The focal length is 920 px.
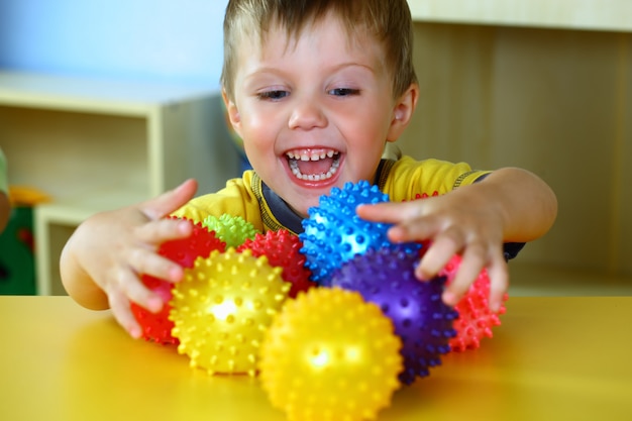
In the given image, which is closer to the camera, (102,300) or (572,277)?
(102,300)

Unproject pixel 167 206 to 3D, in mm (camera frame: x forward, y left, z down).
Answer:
(683, 110, -3)

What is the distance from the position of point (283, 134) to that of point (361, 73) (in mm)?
104

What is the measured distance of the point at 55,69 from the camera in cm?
268

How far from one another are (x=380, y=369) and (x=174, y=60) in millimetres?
2084

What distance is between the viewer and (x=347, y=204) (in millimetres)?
691

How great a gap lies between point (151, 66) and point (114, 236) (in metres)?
1.92

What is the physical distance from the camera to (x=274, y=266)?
0.69 meters

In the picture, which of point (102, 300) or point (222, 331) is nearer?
point (222, 331)

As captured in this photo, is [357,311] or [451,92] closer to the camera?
[357,311]

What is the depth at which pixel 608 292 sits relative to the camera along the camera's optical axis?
1.79 meters

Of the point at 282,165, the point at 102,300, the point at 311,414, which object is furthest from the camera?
the point at 282,165

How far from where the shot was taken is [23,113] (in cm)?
274

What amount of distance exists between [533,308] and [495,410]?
235 mm

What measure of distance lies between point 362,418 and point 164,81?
2.09m

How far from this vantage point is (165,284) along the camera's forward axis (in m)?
0.66

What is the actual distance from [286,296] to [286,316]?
0.08 metres

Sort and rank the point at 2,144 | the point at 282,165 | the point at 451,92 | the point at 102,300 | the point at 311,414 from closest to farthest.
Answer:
1. the point at 311,414
2. the point at 102,300
3. the point at 282,165
4. the point at 451,92
5. the point at 2,144

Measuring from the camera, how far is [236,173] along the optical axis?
7.94 feet

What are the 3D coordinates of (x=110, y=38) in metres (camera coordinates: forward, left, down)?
(2.57, 0.57, -0.48)

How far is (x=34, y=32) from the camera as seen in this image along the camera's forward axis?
2.67 m

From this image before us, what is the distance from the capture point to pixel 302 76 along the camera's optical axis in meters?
0.93

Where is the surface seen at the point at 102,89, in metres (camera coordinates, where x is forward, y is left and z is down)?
(2.33, 0.54, -0.31)
